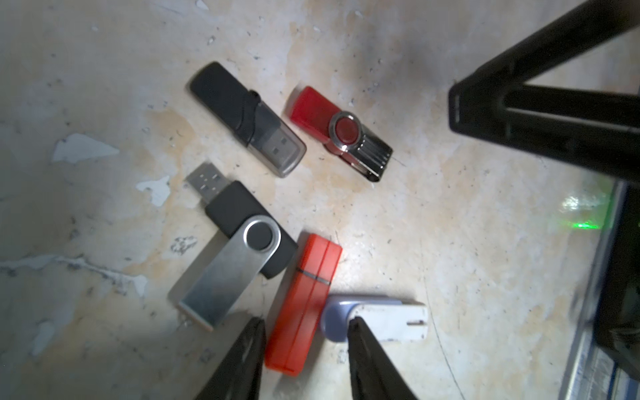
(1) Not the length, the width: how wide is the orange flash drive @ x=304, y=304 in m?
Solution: ~0.016 metres
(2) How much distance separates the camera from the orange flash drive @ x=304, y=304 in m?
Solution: ~0.091 metres
